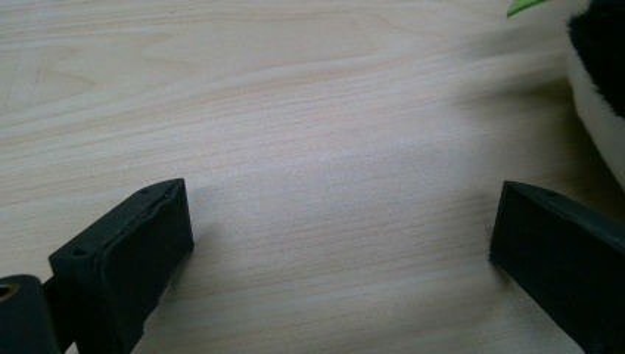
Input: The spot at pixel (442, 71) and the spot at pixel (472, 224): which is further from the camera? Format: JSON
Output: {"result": "spot at pixel (442, 71)"}
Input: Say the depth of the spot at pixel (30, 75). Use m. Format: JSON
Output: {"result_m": 0.129}
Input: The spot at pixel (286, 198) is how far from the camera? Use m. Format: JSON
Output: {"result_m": 0.107}
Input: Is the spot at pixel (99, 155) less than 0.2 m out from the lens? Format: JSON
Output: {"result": true}
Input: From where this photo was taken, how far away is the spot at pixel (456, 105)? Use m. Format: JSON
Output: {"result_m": 0.124}
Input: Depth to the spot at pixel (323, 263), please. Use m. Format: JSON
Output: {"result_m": 0.098}
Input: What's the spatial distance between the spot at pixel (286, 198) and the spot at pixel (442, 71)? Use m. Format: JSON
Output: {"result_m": 0.084}
